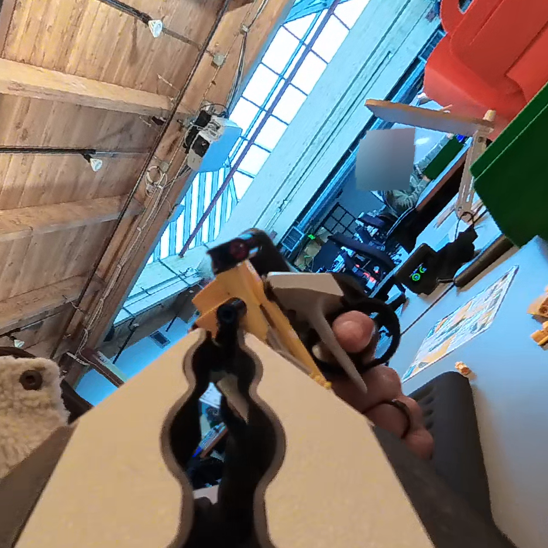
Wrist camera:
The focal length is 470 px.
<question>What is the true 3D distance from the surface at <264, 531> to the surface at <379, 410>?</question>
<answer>18.5cm</answer>
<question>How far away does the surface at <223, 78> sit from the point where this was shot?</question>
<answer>530.5cm</answer>
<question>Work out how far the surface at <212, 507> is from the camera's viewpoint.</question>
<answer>34.9cm</answer>
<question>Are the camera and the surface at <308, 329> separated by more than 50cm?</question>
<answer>no</answer>
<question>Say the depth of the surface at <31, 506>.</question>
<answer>6.7cm</answer>
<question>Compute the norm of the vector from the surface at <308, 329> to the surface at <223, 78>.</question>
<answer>542.4cm</answer>
